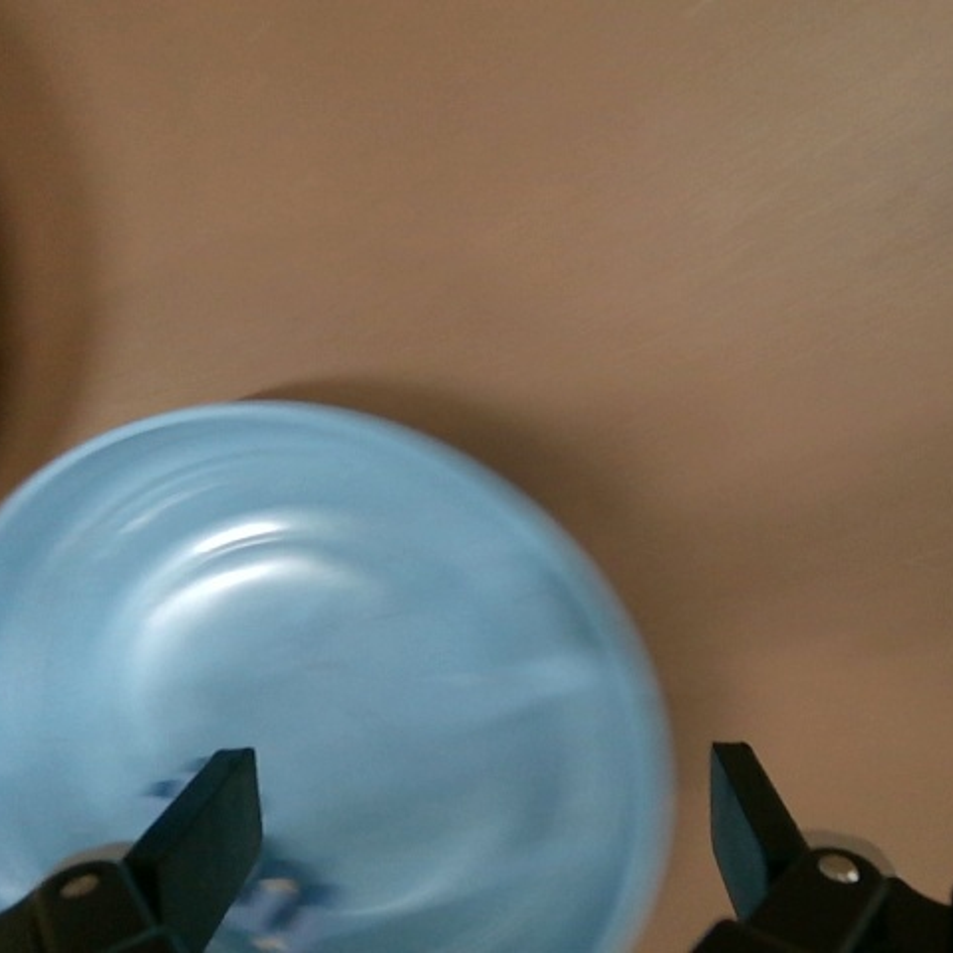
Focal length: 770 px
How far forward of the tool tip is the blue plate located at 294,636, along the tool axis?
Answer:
2.1 inches
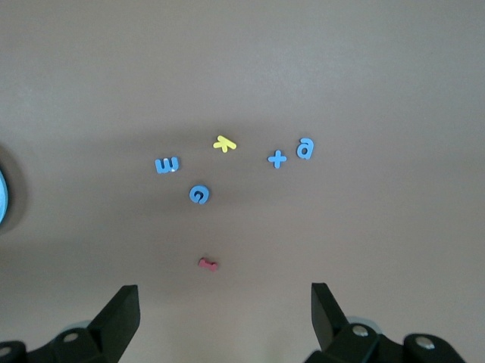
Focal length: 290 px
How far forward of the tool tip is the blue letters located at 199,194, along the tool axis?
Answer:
13.4 inches
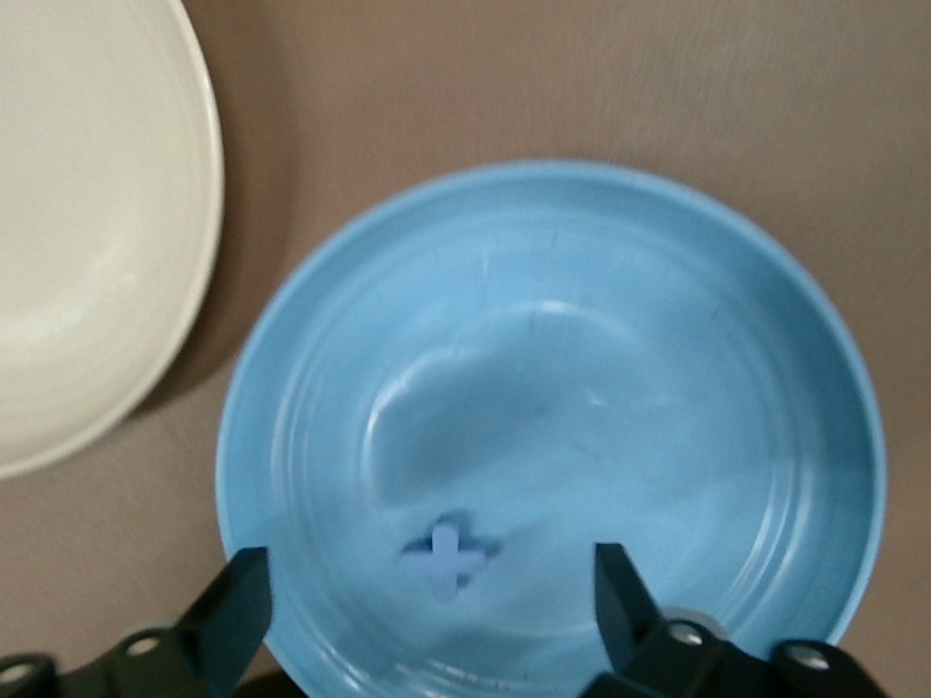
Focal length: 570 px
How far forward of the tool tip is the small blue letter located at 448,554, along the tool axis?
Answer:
0.9 inches
